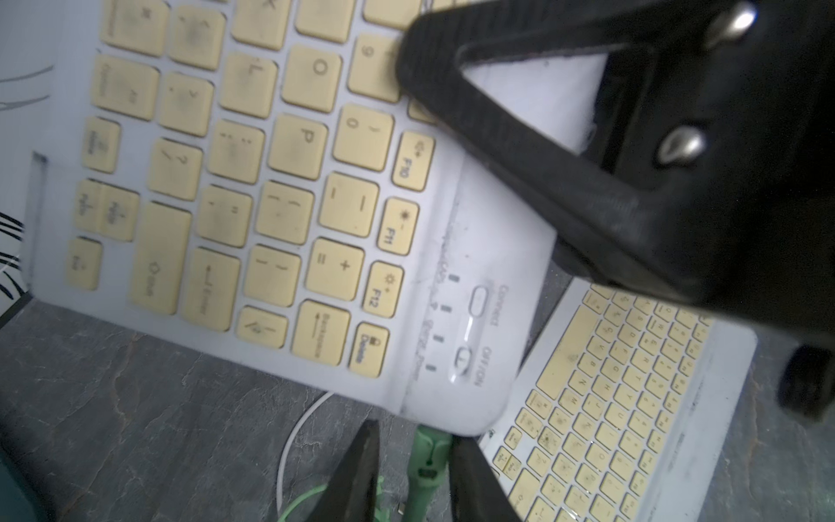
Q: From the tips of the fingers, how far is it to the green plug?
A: About 1.3cm.
